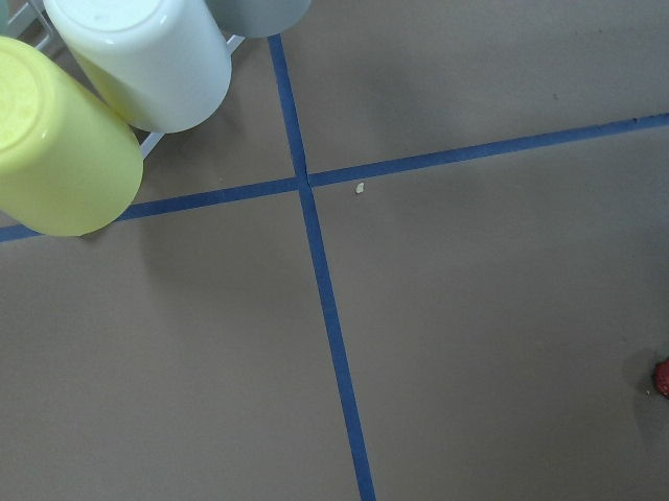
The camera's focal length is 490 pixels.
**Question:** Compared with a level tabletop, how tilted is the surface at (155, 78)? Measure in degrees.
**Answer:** 85 deg

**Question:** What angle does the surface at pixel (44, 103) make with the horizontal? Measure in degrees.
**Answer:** 17 deg

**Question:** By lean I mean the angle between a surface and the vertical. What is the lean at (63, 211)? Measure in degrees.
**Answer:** 8 deg

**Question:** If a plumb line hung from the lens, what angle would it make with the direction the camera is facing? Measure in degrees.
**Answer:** 10 deg

